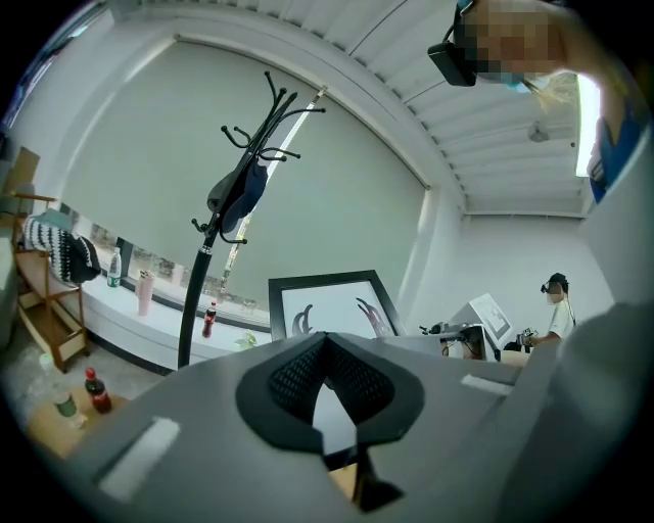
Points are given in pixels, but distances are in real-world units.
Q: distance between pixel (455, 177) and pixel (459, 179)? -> 0.10 m
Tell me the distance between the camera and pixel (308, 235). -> 1.20 m
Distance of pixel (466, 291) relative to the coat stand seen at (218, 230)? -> 3.35 m
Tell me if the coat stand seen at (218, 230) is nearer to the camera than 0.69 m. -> yes
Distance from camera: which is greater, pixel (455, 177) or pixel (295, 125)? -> pixel (455, 177)
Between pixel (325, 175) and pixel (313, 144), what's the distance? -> 0.30 m
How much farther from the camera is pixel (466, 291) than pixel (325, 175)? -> 0.90 m
